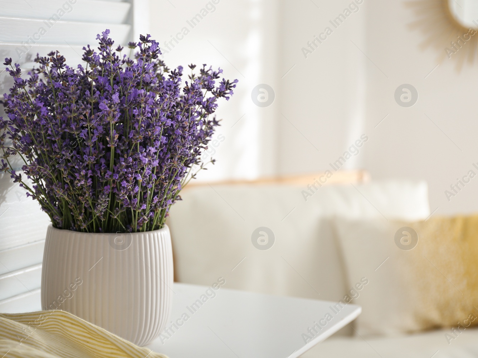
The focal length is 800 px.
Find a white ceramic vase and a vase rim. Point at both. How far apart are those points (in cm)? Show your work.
White ceramic vase: at (110, 279), depth ~ 88.3 cm
Vase rim: at (108, 233), depth ~ 88.4 cm
Gap across the image ~ 5.0 cm
Depth gap = 88.4 - 88.3 = 0.1 cm
Total distance = sqrt(gap across the image**2 + depth gap**2) = sqrt(5.0**2 + 0.1**2) = 5.0 cm
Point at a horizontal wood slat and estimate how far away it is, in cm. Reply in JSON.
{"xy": [16, 2], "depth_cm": 97.3}
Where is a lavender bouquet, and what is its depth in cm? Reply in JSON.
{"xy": [107, 135], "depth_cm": 87.8}
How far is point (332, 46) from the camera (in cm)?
209.7
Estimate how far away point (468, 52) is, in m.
2.01
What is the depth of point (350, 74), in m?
2.08
